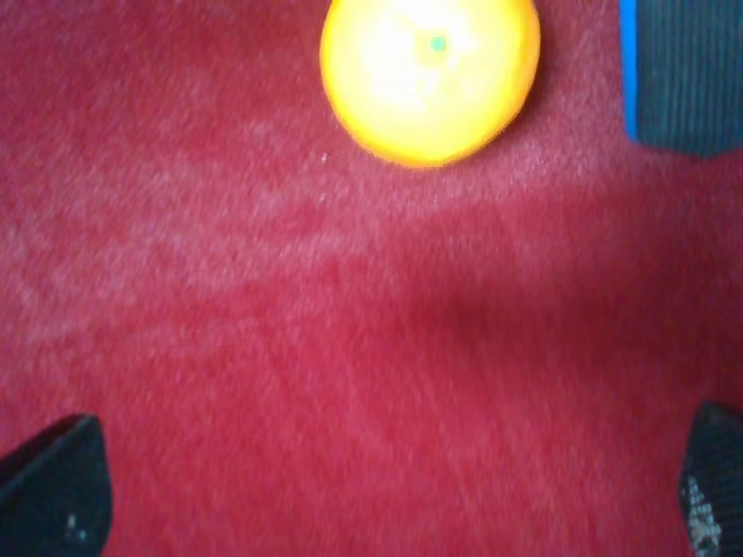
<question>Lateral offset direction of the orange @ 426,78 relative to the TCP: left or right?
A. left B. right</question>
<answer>B</answer>
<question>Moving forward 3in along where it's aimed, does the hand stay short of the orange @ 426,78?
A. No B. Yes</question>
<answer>B</answer>
